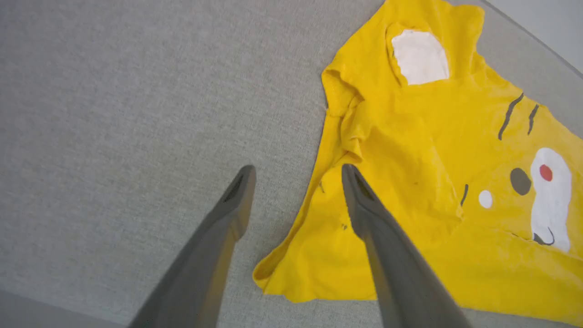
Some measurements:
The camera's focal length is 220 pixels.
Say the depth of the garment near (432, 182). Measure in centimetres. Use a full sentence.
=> The photo places the garment near (432, 182) at a depth of 17.3 cm.
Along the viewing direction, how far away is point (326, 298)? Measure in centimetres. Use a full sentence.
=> Relative to the camera, point (326, 298) sits at a depth of 15.9 cm.
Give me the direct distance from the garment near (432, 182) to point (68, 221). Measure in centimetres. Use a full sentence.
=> The garment near (432, 182) and point (68, 221) sit about 26.0 cm from each other.
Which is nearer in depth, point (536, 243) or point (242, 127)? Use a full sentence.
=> Of point (536, 243) and point (242, 127), the shallower in depth is point (242, 127).
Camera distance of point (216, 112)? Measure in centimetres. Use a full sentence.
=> Looking through the camera, point (216, 112) is about 16.8 cm away.
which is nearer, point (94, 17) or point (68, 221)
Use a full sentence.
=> Looking at point (94, 17) and point (68, 221), the camera sits closer to point (68, 221).
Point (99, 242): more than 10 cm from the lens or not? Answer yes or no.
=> Yes.
